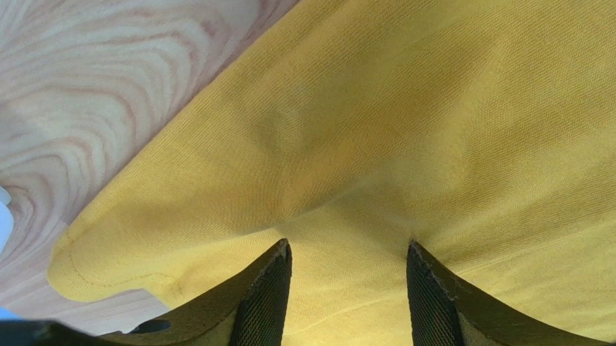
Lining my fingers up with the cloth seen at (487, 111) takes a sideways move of 36 millimeters right.
